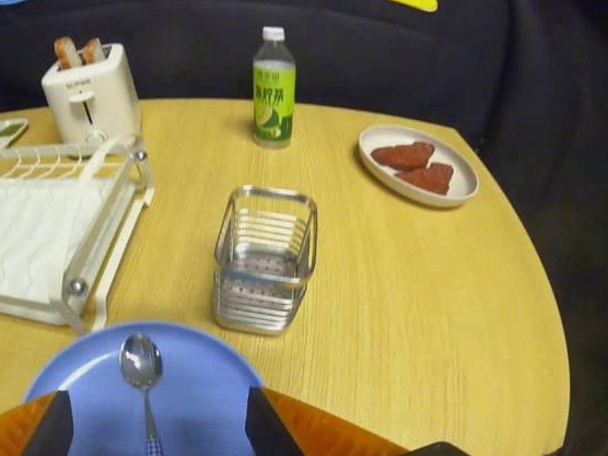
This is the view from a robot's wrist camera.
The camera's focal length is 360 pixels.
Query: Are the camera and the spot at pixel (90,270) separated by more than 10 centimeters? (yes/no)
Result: Yes
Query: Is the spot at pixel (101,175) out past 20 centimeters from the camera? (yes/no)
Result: Yes
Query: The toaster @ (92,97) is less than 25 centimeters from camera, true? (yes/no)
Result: No
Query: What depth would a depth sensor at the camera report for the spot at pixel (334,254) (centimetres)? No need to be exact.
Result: Approximately 38 centimeters
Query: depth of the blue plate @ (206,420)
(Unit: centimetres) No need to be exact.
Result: Approximately 21 centimeters
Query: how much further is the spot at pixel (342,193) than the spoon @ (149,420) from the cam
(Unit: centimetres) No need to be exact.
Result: Approximately 26 centimeters
